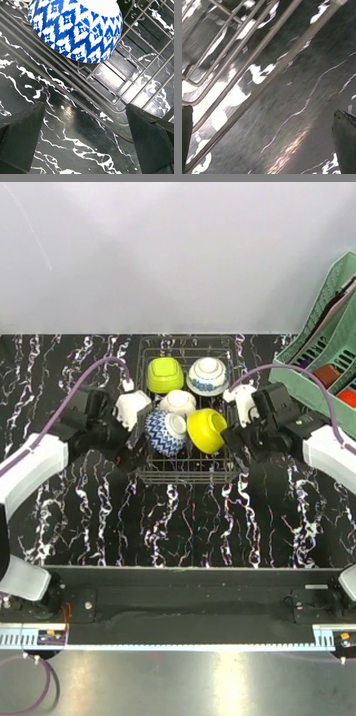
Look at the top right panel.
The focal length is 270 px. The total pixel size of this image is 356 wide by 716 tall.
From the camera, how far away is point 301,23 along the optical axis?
0.230 m

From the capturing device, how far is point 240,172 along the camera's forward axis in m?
0.267

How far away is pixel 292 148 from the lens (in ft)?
0.859

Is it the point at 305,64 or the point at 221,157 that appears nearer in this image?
the point at 305,64

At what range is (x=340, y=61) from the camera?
0.241m

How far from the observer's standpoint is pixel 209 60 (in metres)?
0.235

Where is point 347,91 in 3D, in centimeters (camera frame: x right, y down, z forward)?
(7.1, 0.4, 24.8)

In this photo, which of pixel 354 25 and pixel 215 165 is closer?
pixel 354 25

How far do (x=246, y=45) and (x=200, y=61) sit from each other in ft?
0.138

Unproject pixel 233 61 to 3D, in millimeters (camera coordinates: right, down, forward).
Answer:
(-30, -22, 237)

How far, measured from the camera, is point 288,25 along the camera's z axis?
0.230 meters

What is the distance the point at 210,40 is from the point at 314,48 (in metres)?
0.089

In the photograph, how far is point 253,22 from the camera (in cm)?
22.8

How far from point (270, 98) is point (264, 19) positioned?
7.0 cm

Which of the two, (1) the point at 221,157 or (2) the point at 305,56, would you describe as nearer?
(2) the point at 305,56

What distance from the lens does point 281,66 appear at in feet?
0.786

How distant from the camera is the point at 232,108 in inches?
9.78

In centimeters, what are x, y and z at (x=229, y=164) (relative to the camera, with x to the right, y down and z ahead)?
(-3.8, 7.4, 26.4)

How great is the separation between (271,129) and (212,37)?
99mm

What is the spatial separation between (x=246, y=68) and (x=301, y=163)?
10.7 cm

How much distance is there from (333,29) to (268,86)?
0.075 metres
